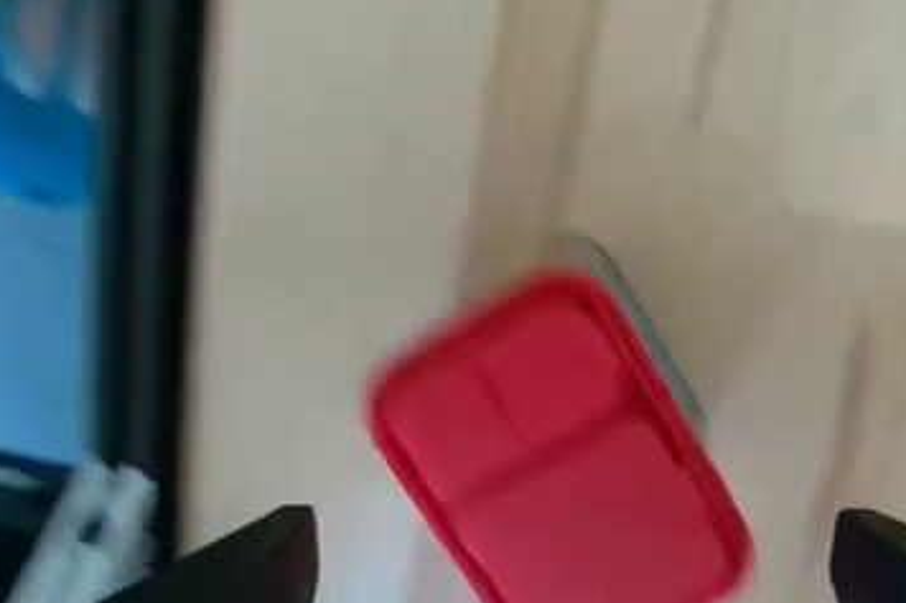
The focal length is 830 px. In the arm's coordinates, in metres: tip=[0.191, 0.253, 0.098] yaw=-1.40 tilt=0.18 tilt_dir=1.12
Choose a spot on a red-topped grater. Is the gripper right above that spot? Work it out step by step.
Red-topped grater: pixel (561, 469)
Where the gripper would land: (595, 473)
Gap right in the picture ~ -0.006 m
Gap up in the picture ~ 0.000 m
Picture right, in the arm's axes = (cos(yaw), sin(yaw)) = (cos(-1.40), sin(-1.40)) = (0.170, -0.985)
Picture up, in the arm's axes = (-sin(yaw), cos(yaw)) = (0.985, 0.170)
Move = gap right * picture right + gap up * picture up = -0.006 * (0.170, -0.985) + 0.000 * (0.985, 0.170) = (-0.001, 0.006) m
Goal = tip + move = (0.191, 0.253) + (-0.001, 0.006) = (0.190, 0.259) m
Length of the move = sqrt((-0.001)**2 + 0.006**2) = 0.006 m
Lined up (within 0.02 m)? 0.006 < 0.02, so yes
